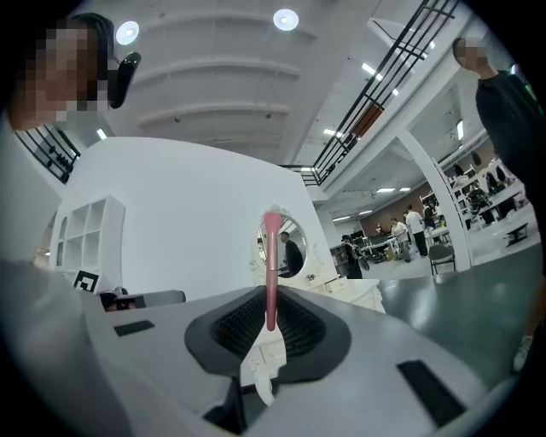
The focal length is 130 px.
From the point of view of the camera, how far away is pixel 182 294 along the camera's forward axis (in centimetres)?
16.7

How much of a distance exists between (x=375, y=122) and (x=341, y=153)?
51.89 inches

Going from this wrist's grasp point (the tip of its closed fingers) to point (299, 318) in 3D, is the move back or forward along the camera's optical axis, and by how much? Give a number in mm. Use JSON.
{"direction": "back", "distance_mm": 35}

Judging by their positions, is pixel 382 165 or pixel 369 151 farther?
pixel 382 165

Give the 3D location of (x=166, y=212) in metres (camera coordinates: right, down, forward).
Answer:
(-0.878, -0.048, 0.867)

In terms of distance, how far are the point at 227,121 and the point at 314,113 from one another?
2949mm

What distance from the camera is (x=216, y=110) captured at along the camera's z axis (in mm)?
3146

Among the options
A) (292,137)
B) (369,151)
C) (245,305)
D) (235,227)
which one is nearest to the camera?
(245,305)

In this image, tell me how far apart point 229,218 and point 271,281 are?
39.90 inches

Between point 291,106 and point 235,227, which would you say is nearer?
point 235,227

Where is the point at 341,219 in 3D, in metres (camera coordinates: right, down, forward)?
(3.189, 0.048, 5.653)

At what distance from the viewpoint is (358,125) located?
229.6 centimetres

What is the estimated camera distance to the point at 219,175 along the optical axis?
3.928ft

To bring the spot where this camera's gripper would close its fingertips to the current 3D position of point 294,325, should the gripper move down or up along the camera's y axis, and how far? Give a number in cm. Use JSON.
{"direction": "down", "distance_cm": 2.4}

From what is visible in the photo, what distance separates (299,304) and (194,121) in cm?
523.2

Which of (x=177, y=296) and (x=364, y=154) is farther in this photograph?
(x=364, y=154)

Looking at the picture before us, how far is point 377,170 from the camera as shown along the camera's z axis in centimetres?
288.9

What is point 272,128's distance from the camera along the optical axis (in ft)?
14.165

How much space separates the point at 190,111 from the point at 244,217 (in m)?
4.406

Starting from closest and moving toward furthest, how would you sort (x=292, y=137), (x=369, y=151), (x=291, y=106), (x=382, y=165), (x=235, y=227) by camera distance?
(x=235, y=227)
(x=369, y=151)
(x=382, y=165)
(x=291, y=106)
(x=292, y=137)

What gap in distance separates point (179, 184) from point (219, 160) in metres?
0.507

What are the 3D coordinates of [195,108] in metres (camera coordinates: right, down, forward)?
(-2.411, -3.383, 2.839)

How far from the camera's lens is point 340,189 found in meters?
3.313

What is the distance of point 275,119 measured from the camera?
13.094 ft

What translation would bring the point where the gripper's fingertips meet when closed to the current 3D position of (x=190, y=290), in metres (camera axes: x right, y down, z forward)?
(-0.560, 0.435, 0.606)

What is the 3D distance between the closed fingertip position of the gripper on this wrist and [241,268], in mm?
895

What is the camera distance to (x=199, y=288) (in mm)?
743
